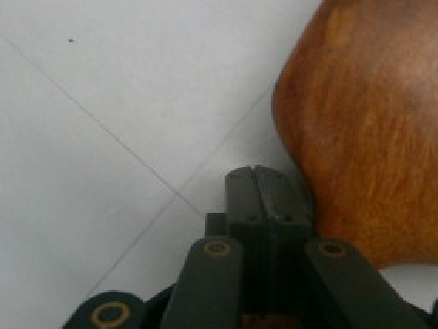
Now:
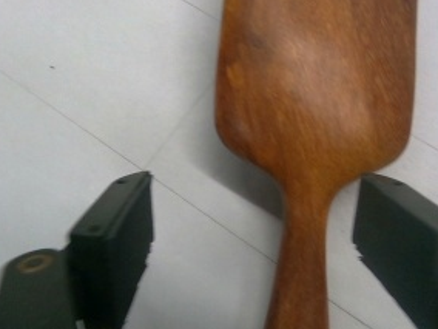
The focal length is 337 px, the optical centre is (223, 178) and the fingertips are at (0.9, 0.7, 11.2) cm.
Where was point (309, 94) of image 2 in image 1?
[434, 107]
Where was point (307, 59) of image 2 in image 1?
out of view
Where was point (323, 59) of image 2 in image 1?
out of view
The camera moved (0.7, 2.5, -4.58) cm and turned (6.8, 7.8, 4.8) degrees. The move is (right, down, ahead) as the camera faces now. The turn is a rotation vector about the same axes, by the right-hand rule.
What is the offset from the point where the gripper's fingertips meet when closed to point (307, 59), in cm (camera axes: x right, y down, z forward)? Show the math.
In image 1: out of view, so can't triangulate
Depth ≈ 13.1 cm
Right of the camera = (x - centre x) · depth / focal length = (307 - 223) · 13.1 / 337 = 3.3 cm
Down from the camera = (y - centre y) · depth / focal length = (59 - 178) · 13.1 / 337 = -4.6 cm
Offset = (right, down, depth) - fingertips = (3.3, -4.6, 13.1) - (0.9, 0.7, 11.2) = (2.4, -5.3, 1.9) cm
Between the fingers? no
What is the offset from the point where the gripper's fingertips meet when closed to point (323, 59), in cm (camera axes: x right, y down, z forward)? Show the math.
In image 1: out of view, so can't triangulate
Depth ≈ 13.1 cm
Right of the camera = (x - centre x) · depth / focal length = (323 - 223) · 13.1 / 337 = 3.9 cm
Down from the camera = (y - centre y) · depth / focal length = (59 - 178) · 13.1 / 337 = -4.6 cm
Offset = (right, down, depth) - fingertips = (3.9, -4.6, 13.1) - (0.9, 0.7, 11.2) = (3.0, -5.3, 1.9) cm
Between the fingers? no
